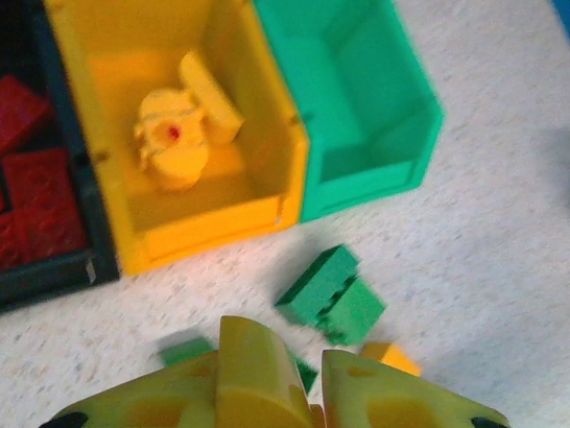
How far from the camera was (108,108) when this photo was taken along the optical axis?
0.935 feet

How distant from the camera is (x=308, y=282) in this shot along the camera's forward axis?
0.915ft

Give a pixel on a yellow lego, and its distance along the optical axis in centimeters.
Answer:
(262,386), 6.5 centimeters

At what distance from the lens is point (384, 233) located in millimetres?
352

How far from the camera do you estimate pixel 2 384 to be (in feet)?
0.728

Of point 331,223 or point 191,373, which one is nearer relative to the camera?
point 191,373

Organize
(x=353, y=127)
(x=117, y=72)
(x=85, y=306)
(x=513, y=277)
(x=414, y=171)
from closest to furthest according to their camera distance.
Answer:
(x=85, y=306), (x=117, y=72), (x=414, y=171), (x=353, y=127), (x=513, y=277)

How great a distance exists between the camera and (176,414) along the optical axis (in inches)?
2.56

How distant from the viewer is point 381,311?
0.964 feet

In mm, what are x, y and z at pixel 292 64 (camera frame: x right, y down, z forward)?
(5, -96, 263)

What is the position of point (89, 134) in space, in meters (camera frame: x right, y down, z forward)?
(-0.098, -0.040, 0.201)

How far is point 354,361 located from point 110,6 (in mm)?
270

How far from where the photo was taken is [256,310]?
0.954 ft

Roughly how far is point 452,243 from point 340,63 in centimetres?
19.4

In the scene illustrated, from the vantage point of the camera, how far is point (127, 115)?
0.290m

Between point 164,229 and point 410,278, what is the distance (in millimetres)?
217

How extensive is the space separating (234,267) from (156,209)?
0.069m

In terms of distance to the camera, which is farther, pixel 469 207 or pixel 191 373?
pixel 469 207
